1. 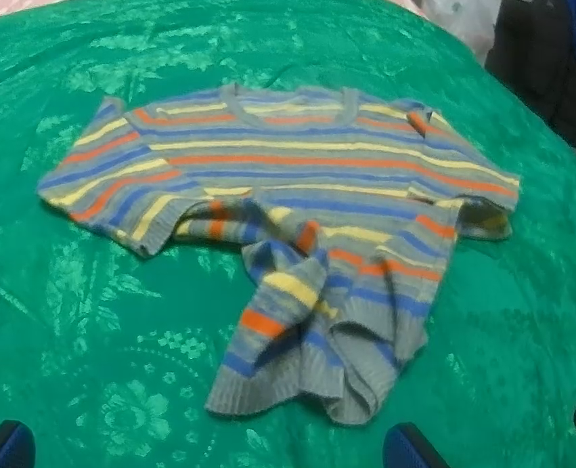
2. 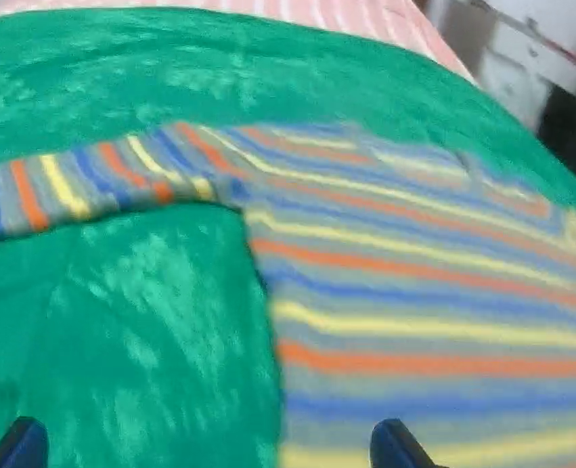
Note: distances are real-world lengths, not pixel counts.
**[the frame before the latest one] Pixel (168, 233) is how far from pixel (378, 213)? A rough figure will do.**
approx. 18cm

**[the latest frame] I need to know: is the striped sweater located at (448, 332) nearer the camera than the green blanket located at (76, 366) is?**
no

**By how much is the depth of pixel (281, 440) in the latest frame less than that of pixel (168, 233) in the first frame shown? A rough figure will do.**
15cm

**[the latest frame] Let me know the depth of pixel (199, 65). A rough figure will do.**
approx. 53cm

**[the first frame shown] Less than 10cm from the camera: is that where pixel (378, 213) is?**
no

